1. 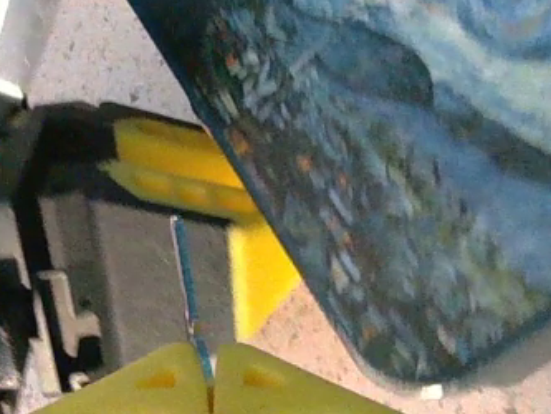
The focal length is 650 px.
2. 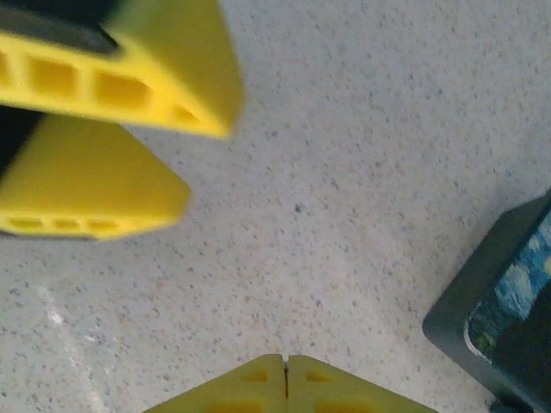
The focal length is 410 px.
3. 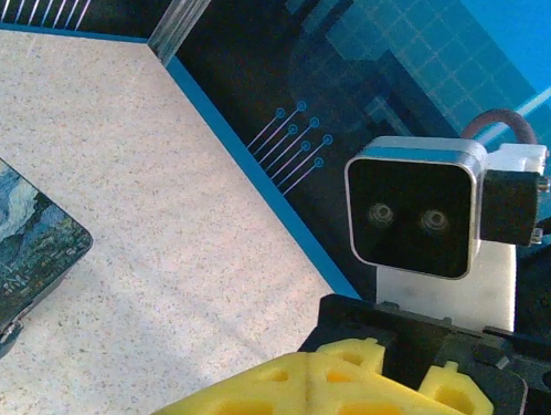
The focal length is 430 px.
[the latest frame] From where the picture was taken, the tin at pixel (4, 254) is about 13.2 inches away.
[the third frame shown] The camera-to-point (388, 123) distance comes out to 26.3 inches.
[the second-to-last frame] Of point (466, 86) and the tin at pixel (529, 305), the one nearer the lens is the tin at pixel (529, 305).
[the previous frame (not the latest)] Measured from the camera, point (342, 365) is 11.1 inches away.
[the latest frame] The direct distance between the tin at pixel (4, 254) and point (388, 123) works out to 21.0 inches.
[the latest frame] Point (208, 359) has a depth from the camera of 18.9 inches.
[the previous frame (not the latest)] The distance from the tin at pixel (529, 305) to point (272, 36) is 10.9 inches.
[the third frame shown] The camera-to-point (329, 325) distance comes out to 6.1 inches.
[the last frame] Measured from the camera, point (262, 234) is 26.6 inches away.
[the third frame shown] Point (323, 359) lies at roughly 3.3 inches from the camera.
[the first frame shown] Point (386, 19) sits 5.5 inches from the camera.
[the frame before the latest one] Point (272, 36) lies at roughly 13.8 inches from the camera.
